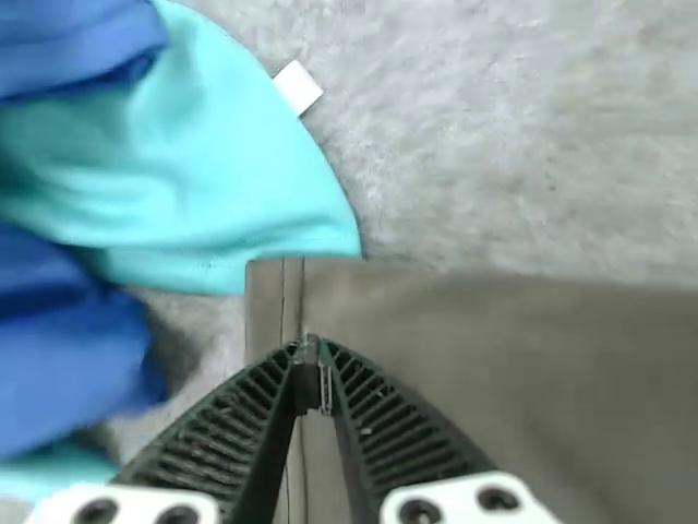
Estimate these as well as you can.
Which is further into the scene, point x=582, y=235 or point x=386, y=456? point x=582, y=235
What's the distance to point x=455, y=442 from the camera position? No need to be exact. 84 mm
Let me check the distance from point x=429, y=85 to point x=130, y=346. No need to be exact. 122 mm
